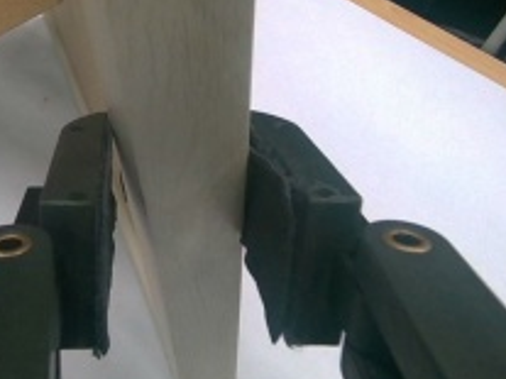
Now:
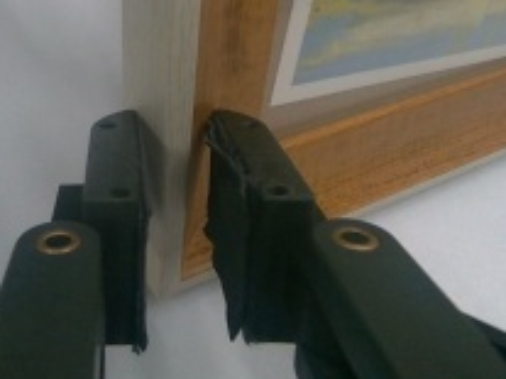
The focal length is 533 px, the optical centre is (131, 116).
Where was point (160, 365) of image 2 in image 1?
out of view
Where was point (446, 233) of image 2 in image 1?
hidden
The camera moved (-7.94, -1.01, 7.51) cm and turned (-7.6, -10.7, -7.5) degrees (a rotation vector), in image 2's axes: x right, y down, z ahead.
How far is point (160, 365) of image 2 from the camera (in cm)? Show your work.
Same point in image 1: out of view, so can't triangulate
Estimated depth ≈ 11.8 cm
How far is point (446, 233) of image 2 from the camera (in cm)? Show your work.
Same point in image 1: hidden, so can't triangulate
Estimated depth ≈ 15.2 cm
